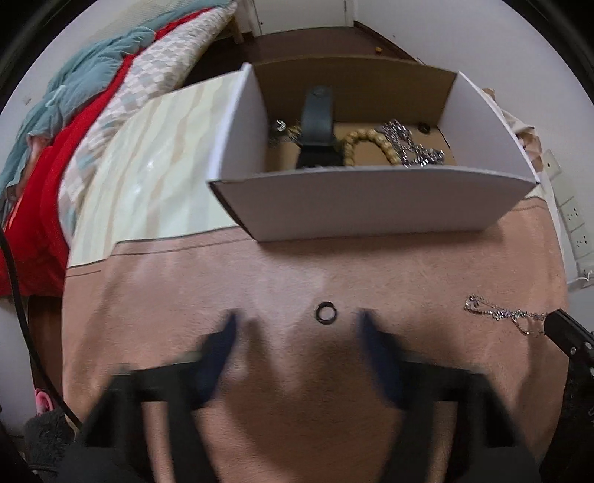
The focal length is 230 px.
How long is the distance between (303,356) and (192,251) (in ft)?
0.35

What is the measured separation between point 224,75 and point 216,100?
0.08 meters

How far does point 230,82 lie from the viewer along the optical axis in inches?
9.37

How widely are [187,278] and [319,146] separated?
127mm

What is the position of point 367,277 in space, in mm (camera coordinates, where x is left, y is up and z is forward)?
(-44, -16, 139)

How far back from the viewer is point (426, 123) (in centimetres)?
17.3

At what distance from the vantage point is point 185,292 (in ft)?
0.49

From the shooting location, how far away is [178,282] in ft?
0.49

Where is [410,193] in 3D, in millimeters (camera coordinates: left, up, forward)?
(-53, 28, 97)

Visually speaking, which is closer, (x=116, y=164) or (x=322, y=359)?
(x=322, y=359)

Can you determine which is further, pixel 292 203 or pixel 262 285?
pixel 262 285

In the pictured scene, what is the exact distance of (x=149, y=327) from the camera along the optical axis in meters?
0.14

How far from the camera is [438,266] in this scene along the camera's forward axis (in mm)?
136

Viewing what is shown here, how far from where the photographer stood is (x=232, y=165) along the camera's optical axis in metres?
0.10

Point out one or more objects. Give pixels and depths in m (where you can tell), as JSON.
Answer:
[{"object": "black strap", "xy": [317, 126], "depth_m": 0.122}, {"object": "beaded bracelet", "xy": [368, 143]}, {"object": "white cardboard box", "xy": [371, 204], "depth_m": 0.108}, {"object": "pink cloth", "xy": [260, 282], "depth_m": 0.146}, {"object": "small dark ring", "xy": [326, 311]}]

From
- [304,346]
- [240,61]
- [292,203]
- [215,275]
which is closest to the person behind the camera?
[292,203]

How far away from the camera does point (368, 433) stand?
10.5cm

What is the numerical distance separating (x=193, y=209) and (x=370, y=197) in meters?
0.14
